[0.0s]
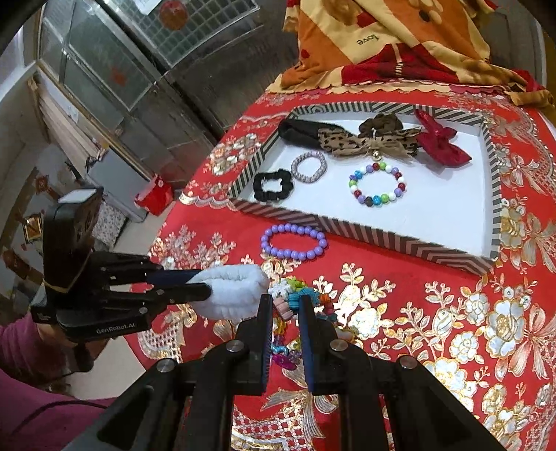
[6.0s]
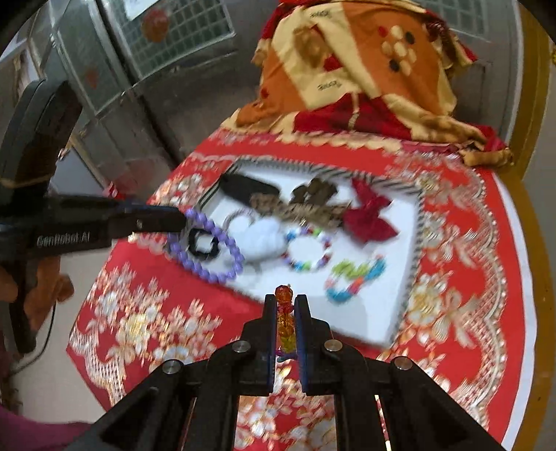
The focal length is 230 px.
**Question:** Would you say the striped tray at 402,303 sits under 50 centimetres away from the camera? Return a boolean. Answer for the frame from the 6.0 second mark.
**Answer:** True

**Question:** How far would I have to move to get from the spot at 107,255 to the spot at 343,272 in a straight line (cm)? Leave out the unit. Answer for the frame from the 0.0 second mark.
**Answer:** 25.7

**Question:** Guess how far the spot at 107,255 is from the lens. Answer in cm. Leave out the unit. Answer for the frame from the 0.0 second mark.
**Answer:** 19.8

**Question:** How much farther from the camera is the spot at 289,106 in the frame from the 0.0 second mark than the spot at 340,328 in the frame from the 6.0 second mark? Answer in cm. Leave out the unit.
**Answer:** 27.8

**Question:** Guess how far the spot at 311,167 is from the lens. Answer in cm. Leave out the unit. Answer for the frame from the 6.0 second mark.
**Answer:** 36.2

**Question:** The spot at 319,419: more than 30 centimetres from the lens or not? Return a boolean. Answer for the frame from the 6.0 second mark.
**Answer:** False

